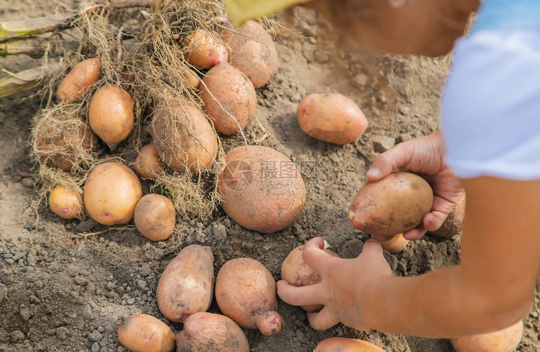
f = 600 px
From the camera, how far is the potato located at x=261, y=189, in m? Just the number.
0.518

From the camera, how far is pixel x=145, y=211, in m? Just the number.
0.511

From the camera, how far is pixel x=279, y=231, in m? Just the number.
0.537

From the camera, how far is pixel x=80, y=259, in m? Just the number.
0.514

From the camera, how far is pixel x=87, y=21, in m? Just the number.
0.553

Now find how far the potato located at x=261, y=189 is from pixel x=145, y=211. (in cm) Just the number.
10.0

